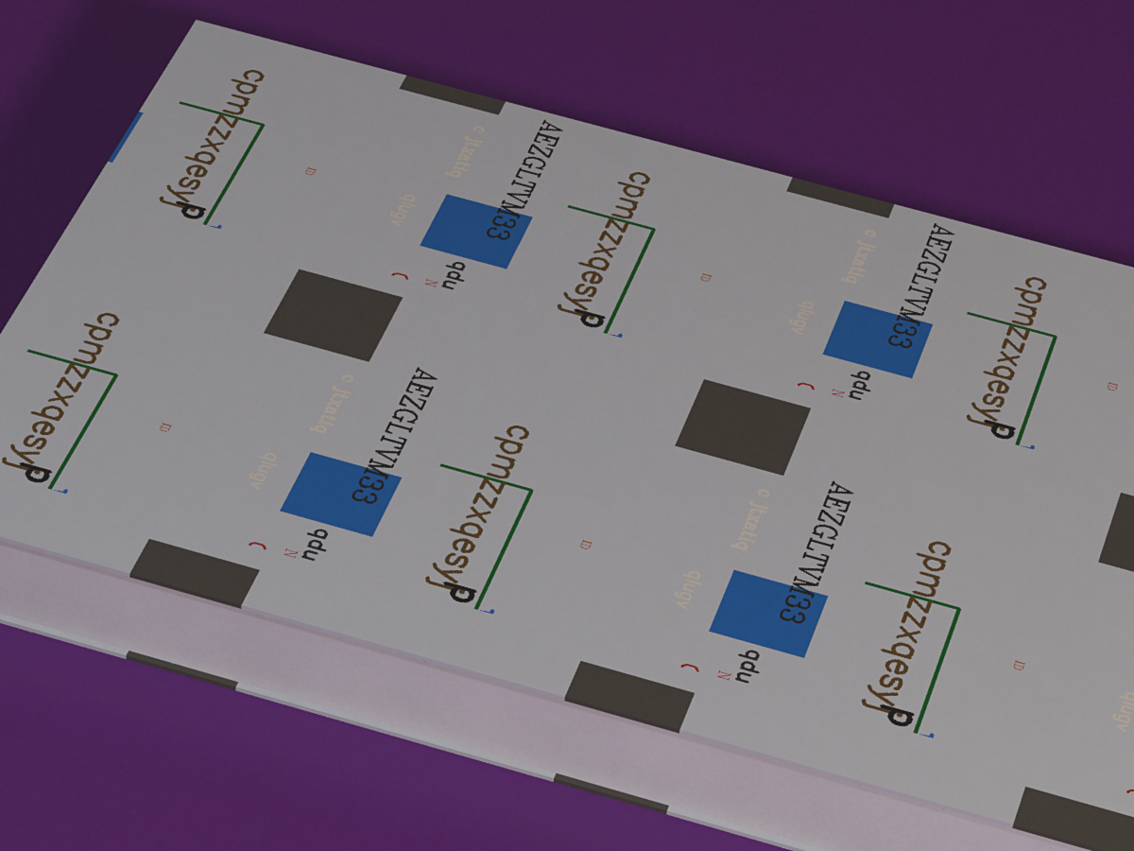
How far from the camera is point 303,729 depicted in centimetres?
91.4

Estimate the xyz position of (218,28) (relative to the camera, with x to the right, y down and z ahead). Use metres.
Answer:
(-0.076, -0.087, 1.038)

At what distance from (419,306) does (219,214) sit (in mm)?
49

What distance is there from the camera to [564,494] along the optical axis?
93.6 centimetres

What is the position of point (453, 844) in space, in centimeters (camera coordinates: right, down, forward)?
(-2.2, 7.9, 89.6)

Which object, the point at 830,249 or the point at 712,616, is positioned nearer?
the point at 712,616

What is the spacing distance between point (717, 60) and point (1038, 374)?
0.474 ft

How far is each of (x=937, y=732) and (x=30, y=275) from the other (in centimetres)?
23.2

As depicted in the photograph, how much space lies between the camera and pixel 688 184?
101.3 cm

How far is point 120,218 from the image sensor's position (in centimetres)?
98.6

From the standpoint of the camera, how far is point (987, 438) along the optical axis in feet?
3.153

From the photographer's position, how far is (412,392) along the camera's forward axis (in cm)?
95.5

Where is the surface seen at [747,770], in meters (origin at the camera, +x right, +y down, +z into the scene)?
(0.034, 0.065, 0.895)

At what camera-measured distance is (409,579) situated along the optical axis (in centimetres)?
91.4

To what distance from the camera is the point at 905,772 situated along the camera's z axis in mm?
888

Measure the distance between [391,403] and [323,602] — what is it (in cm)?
6.0

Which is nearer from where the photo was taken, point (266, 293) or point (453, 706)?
point (453, 706)

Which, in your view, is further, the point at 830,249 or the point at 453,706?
the point at 830,249

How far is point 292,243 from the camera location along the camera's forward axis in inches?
38.81

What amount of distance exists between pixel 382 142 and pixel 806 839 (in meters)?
0.198

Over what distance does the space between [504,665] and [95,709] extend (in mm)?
81
